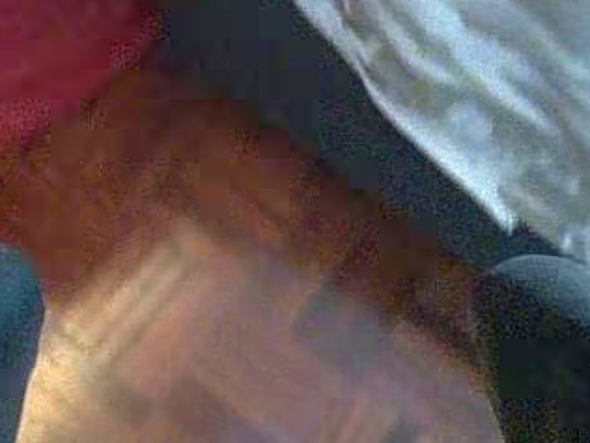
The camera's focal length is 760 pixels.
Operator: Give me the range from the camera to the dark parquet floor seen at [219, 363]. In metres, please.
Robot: The depth is 0.664 m.
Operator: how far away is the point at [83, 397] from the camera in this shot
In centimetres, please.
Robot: About 64.1 cm.
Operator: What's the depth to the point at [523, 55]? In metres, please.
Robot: It's roughly 0.397 m from the lens.
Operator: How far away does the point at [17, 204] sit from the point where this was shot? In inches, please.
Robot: 26.7 in.
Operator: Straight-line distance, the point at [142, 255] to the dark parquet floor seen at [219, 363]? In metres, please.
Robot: Just about 0.121 m.
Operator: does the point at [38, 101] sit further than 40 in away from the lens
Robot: no
